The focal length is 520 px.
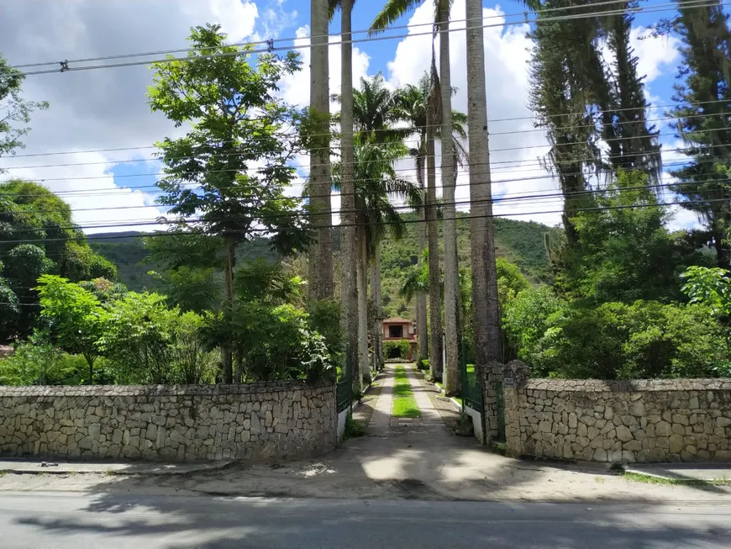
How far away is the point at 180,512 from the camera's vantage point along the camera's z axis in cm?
757

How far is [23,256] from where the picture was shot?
28.1m

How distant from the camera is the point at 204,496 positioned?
8695 millimetres

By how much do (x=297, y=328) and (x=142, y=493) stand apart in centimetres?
437

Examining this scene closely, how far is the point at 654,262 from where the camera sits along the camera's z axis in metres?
19.9

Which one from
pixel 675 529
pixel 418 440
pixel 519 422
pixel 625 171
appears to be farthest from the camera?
pixel 625 171

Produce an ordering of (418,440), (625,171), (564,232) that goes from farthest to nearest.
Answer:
1. (564,232)
2. (625,171)
3. (418,440)

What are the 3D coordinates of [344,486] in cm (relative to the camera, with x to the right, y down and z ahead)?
(-37, 381, 932)

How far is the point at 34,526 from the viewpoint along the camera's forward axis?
22.5ft

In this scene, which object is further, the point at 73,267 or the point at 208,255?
the point at 73,267

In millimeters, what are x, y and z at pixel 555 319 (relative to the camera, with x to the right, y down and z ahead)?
(5861, 1397, 15969)

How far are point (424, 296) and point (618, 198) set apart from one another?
20.0 metres

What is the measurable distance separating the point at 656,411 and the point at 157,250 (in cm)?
1089

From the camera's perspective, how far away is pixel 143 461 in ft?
35.9

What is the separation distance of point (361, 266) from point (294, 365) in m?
17.7

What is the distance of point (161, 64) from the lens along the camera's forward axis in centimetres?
1240

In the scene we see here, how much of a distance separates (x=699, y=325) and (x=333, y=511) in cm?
901

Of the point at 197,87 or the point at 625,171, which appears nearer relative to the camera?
the point at 197,87

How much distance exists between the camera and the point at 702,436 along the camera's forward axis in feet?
32.9

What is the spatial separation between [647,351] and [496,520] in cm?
662

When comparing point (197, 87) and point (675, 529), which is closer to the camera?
point (675, 529)

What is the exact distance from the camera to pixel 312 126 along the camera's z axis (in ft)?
42.7

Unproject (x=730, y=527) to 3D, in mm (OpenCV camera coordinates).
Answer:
(4681, 3243, 6648)
